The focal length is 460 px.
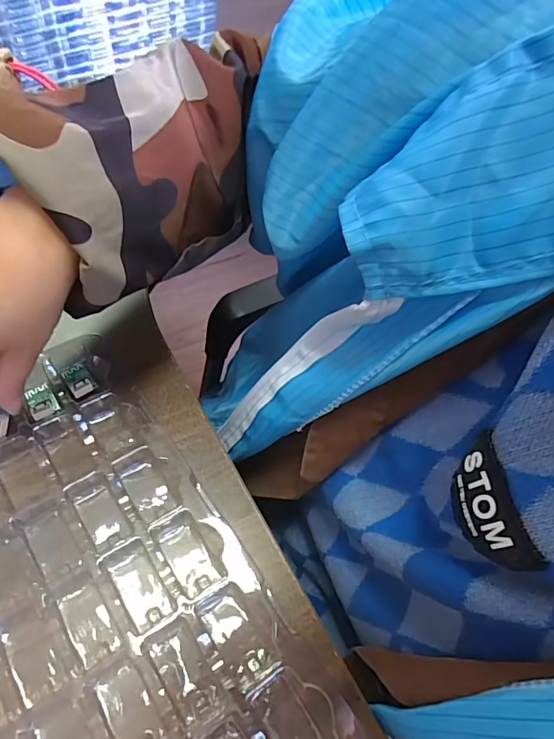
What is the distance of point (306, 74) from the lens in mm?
245

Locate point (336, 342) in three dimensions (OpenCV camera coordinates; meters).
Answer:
(0.026, -0.011, 0.237)

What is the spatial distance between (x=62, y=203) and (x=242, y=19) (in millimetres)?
608

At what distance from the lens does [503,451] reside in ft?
0.578

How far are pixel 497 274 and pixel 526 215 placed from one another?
1.9cm

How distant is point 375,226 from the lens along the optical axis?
174mm

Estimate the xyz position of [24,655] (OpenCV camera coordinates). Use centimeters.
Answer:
(-12.5, 14.2, 19.7)

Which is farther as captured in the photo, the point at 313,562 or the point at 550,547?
the point at 313,562

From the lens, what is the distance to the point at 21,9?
39.6cm

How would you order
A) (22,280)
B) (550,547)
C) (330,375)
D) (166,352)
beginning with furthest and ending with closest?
(166,352), (330,375), (22,280), (550,547)

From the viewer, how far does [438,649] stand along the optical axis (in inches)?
8.23

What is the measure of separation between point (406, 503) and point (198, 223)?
0.634ft

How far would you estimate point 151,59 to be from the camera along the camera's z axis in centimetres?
24.7

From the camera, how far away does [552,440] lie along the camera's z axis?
0.168 m

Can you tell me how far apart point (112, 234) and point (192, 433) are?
0.131 metres

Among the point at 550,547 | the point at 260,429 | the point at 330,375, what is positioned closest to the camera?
the point at 550,547

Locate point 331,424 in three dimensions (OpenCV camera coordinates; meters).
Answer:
(0.025, 0.031, 0.244)

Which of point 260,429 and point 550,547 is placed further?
point 260,429

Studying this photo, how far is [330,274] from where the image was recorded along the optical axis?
254 mm

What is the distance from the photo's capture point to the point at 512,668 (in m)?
0.174

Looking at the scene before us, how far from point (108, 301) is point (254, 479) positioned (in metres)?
0.165

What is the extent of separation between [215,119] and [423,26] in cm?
11.4

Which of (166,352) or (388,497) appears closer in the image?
(388,497)
